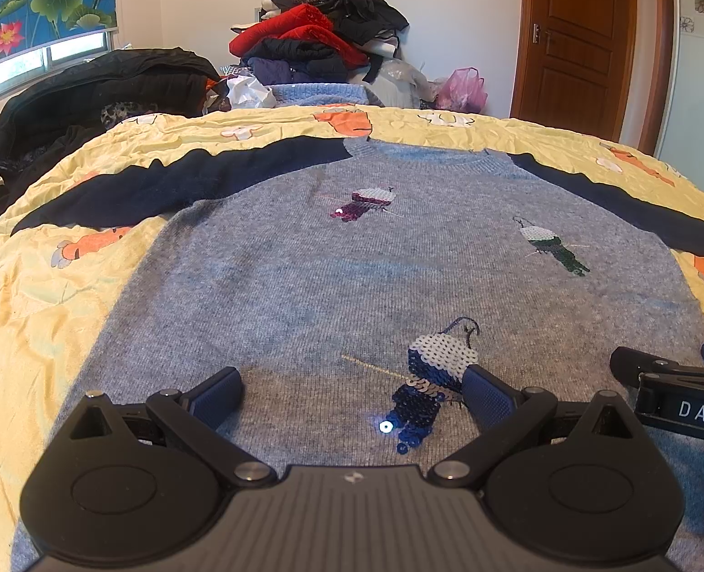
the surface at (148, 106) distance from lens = 59.0 centimetres
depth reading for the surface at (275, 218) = 24.3 centimetres
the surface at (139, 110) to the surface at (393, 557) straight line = 84.4 centimetres
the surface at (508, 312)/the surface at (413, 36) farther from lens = The surface at (413, 36)
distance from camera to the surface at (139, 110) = 58.0 centimetres
